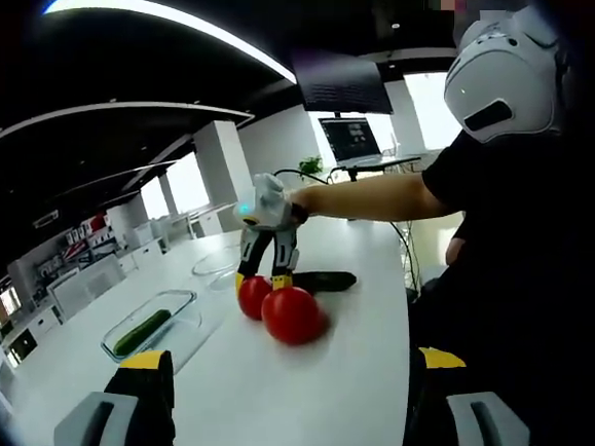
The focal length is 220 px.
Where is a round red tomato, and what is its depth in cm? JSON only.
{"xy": [253, 296], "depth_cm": 31.4}
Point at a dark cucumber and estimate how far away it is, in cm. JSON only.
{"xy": [324, 282], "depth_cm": 34.5}
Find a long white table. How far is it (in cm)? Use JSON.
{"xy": [326, 398], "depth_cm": 17.0}
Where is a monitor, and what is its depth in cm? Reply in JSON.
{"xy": [350, 138], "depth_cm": 91.2}
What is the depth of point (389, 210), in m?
0.361
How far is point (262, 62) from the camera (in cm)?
205.7
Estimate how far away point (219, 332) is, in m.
0.318
